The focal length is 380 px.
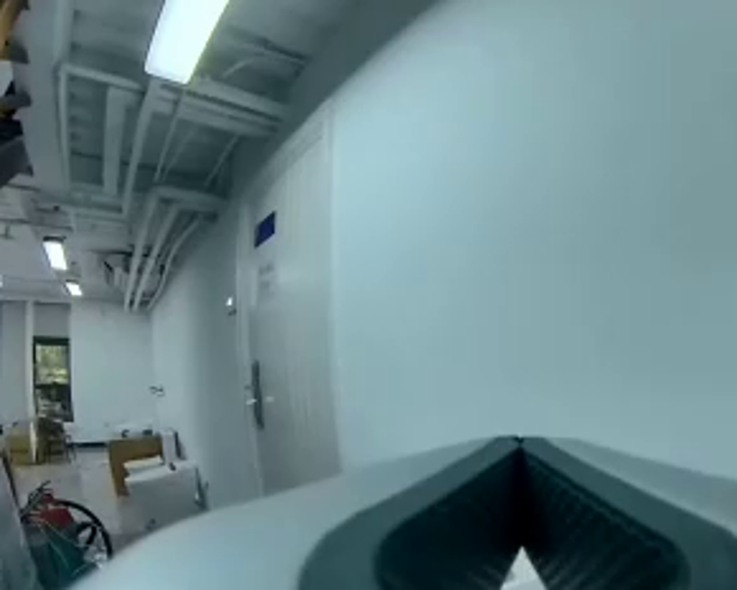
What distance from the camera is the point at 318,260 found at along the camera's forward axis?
1.435 meters

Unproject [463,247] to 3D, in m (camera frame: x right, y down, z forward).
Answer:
(0.210, -0.105, 0.851)

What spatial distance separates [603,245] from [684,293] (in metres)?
0.167

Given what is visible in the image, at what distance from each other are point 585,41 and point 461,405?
2.756ft

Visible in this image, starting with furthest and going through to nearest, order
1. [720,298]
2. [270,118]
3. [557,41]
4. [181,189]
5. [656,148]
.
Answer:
[181,189] → [270,118] → [557,41] → [656,148] → [720,298]

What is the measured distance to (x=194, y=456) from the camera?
362.3 cm

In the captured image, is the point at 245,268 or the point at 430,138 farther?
the point at 245,268

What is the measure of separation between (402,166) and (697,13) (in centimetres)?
80.6

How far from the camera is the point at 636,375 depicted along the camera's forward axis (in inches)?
20.63

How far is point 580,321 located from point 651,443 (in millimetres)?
247

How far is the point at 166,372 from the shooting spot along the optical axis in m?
4.870

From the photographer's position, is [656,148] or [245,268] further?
[245,268]

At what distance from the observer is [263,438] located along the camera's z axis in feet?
6.442

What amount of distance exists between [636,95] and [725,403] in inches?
21.64

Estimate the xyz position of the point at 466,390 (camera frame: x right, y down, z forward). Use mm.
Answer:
(209, 218, 846)

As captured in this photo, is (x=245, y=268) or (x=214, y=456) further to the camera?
(x=214, y=456)

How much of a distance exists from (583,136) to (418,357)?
654mm

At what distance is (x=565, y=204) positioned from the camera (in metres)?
0.631

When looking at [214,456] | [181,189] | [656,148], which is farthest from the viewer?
[214,456]

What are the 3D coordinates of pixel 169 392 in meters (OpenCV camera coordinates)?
(-2.437, 1.179, 4.798)

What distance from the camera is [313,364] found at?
146.2cm

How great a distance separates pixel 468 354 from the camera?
838mm

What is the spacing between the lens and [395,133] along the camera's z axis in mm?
1085
